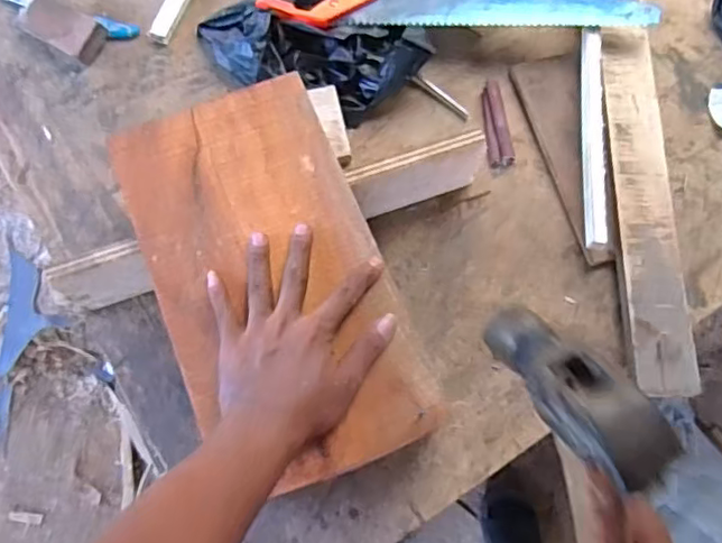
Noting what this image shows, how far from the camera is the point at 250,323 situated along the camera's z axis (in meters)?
0.533

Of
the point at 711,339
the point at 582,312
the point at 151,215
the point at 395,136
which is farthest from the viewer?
the point at 711,339

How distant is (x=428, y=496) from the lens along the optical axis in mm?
612

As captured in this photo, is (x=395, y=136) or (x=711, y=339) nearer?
(x=395, y=136)

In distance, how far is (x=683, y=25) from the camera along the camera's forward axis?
2.659ft

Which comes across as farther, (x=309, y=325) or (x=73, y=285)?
(x=73, y=285)

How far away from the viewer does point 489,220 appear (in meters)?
0.710

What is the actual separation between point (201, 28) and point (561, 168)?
44.3cm

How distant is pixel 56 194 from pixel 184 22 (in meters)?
0.253

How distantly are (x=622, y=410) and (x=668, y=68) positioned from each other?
711 mm

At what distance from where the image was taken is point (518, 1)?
2.467ft

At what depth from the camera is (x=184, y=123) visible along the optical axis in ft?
2.020

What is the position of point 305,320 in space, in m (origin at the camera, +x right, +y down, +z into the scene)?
(-0.044, 0.039, 0.524)

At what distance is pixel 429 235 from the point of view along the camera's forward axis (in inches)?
27.73

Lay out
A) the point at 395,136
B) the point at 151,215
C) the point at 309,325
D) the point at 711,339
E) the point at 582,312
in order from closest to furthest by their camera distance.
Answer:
the point at 309,325
the point at 151,215
the point at 582,312
the point at 395,136
the point at 711,339

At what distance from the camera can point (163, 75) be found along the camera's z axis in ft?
2.497

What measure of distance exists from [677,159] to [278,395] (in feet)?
1.774

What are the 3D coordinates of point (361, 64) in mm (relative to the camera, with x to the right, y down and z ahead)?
(1, -233, 741)

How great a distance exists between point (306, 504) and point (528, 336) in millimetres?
422

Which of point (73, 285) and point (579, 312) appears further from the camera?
point (579, 312)

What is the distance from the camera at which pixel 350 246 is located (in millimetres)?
578

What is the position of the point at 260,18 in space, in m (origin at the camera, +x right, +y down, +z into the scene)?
(-0.112, -0.283, 0.738)

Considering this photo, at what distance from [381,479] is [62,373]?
108.5 centimetres
